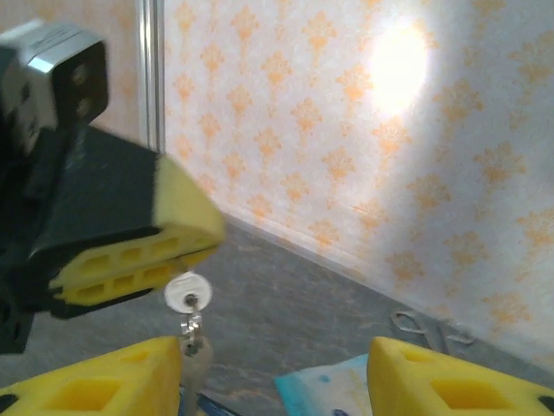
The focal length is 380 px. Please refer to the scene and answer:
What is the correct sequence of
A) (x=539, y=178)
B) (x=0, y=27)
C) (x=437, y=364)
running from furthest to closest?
(x=0, y=27), (x=539, y=178), (x=437, y=364)

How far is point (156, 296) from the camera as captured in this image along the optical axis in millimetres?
508

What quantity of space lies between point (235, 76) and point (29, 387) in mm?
666

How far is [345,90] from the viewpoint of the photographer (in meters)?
0.566

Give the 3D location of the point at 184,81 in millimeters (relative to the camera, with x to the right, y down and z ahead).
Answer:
(-184, -250, 752)

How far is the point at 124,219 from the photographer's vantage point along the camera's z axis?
0.124m

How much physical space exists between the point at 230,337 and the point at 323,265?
23.0 cm

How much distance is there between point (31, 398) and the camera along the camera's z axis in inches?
2.45

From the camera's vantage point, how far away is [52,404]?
0.063 meters

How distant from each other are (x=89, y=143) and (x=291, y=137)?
521 mm

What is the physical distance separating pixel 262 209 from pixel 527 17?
1.569ft

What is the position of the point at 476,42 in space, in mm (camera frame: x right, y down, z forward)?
(240, -199, 456)

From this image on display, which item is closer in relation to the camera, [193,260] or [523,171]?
[193,260]

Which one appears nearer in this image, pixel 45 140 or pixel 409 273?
pixel 45 140

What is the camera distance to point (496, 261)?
1.657 ft

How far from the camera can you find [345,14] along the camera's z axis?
536 mm

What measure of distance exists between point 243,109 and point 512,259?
484 millimetres

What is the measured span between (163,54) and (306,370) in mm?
652

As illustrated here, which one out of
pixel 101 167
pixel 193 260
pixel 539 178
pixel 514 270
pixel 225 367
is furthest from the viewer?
pixel 514 270

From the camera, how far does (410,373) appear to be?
0.071 metres

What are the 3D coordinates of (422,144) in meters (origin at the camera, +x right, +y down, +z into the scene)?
(0.201, -0.087, 0.522)

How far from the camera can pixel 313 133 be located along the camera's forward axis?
617mm

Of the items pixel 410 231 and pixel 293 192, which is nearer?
pixel 410 231
